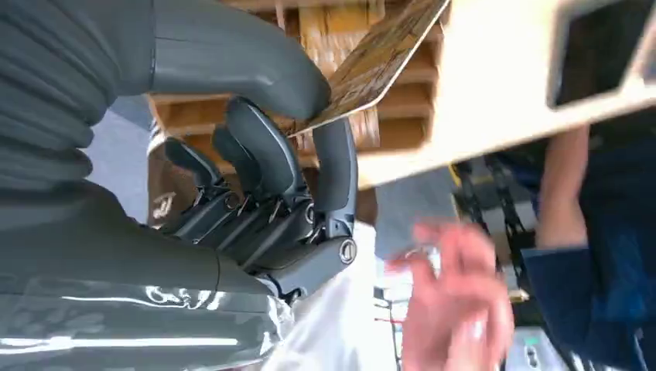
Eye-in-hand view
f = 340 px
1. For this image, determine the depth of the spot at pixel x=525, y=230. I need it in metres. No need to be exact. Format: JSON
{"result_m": 2.1}
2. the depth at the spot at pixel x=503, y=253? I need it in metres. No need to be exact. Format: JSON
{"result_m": 2.2}
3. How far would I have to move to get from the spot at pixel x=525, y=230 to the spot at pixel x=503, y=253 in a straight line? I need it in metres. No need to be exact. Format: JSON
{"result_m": 0.2}
